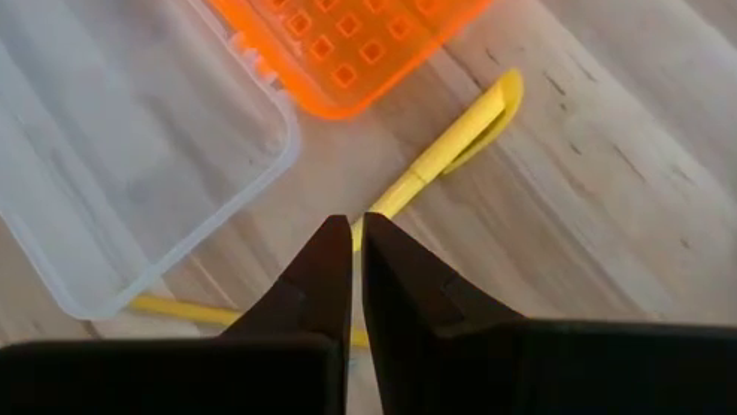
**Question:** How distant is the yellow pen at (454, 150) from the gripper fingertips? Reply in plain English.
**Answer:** About 0.121 m.

